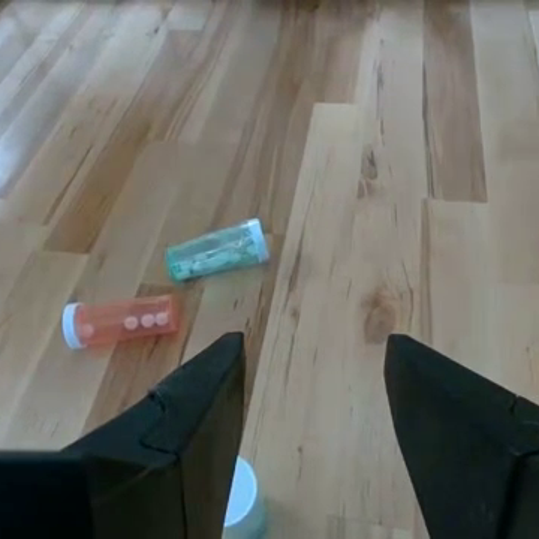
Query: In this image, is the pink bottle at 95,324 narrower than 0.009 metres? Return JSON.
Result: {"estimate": false}
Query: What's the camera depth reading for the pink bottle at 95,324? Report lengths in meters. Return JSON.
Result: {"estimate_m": 0.280}
